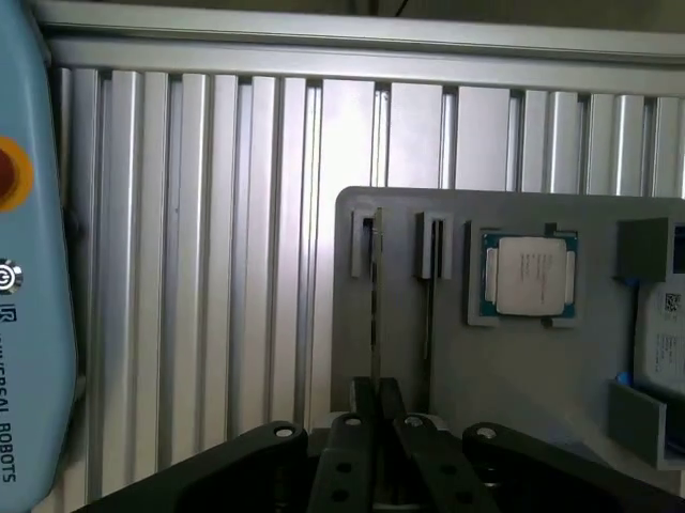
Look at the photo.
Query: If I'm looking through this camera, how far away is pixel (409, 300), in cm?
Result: 23.8
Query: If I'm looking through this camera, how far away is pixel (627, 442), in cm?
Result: 22.5
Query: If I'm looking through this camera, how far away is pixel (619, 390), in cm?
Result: 23.3
